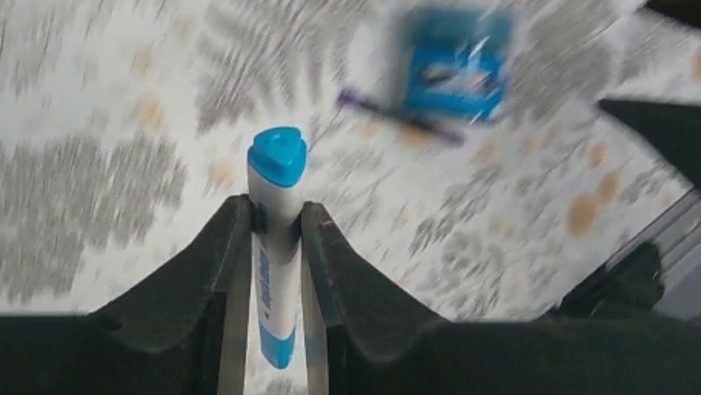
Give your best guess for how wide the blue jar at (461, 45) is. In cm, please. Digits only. 5.9
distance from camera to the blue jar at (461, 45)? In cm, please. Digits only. 36.2
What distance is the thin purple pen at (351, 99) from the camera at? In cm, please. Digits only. 39.8
